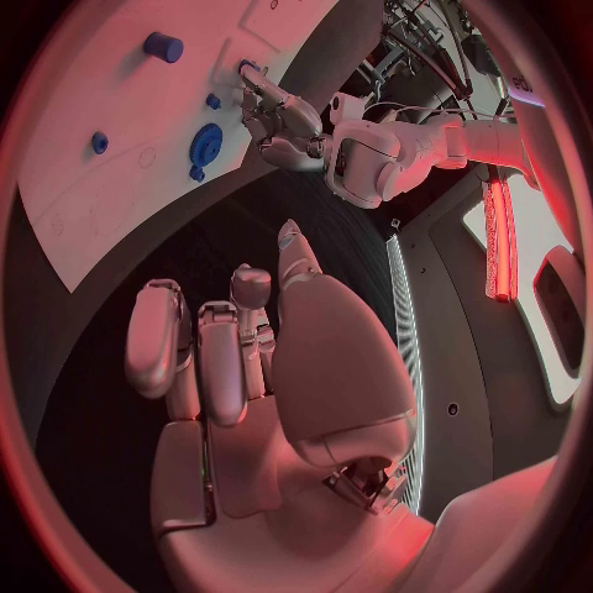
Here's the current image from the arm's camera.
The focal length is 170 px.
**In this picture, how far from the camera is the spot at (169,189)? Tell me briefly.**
Roughly 198 millimetres.

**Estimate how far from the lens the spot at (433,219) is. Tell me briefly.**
About 1937 millimetres.

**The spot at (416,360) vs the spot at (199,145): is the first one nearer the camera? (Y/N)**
N.

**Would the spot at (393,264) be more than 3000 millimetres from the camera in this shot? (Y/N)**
N.

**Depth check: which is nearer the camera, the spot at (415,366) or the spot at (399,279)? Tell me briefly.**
Looks like the spot at (415,366).

